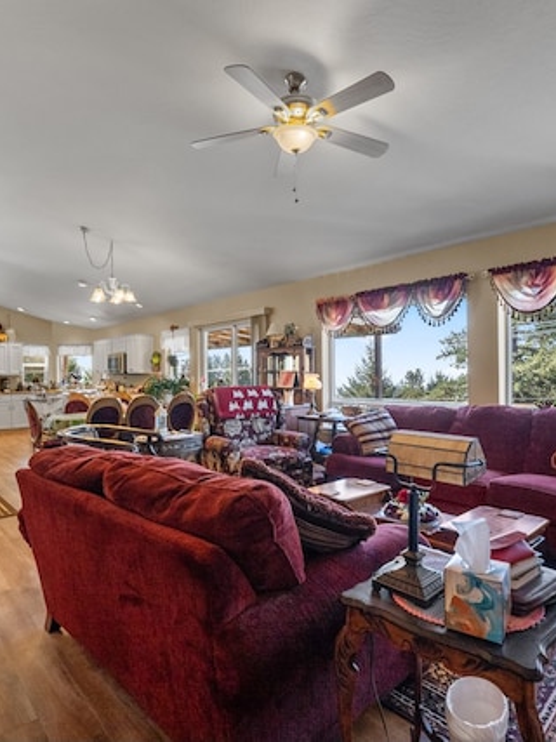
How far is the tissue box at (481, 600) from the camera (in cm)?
108.7
